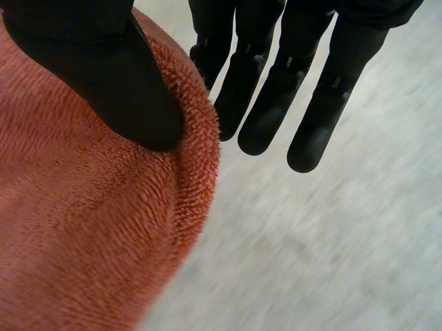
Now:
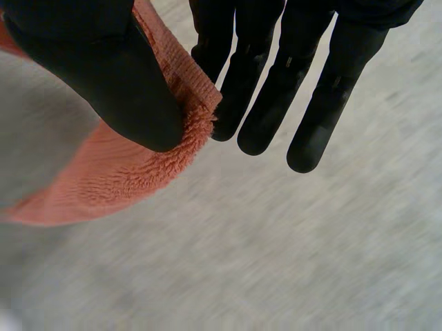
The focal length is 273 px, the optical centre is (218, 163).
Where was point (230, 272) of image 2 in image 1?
out of view
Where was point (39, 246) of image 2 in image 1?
out of view
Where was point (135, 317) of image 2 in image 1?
out of view
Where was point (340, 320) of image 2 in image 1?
out of view
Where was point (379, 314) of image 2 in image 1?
out of view
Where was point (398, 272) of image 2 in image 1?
out of view
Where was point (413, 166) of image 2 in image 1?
out of view
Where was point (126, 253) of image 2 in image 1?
out of view
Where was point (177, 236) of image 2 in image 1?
out of view
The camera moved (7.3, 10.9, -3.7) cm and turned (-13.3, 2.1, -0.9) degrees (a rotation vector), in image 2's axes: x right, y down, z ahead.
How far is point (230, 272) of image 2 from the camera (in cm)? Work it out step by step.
In image 1: out of view, so can't triangulate
Estimated depth ≈ 49.6 cm
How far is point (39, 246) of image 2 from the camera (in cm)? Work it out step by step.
In image 1: out of view, so can't triangulate
Estimated depth ≈ 48.6 cm
